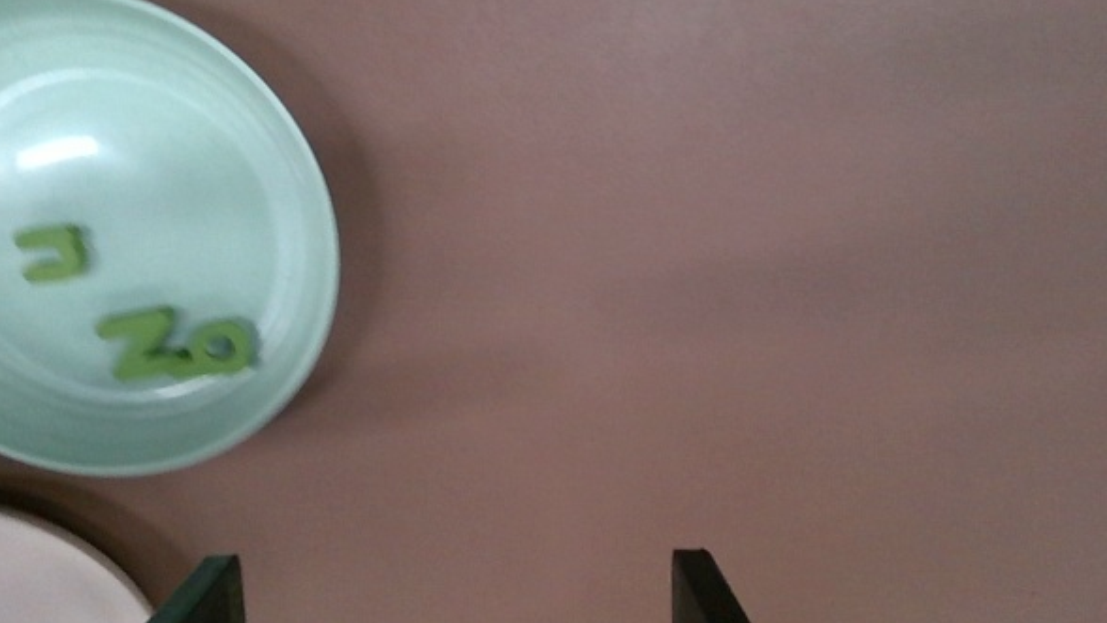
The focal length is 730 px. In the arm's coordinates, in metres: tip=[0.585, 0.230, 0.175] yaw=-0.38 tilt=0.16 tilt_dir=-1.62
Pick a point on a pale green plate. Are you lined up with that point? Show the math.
Pale green plate: at (66, 104)
Going straight down, the gripper lands at: (460, 324)
Error right in the picture ≈ -0.157 m
Error up in the picture ≈ 0.101 m
Picture right, in the arm's axes = (cos(yaw), sin(yaw)) = (cos(-0.38), sin(-0.38)) = (0.929, -0.371)
Picture up, in the arm's axes = (-sin(yaw), cos(yaw)) = (0.371, 0.929)
Move = error right × picture right + error up × picture up = -0.157 × (0.929, -0.371) + 0.101 × (0.371, 0.929) = (-0.108, 0.152) m
New position = tip + move = (0.585, 0.230) + (-0.108, 0.152) = (0.477, 0.382) m
Length of the move = √((-0.108)² + 0.152²) = 0.186 m
Lined up (within 0.02 m)? 0.186 ≥ 0.02, so no
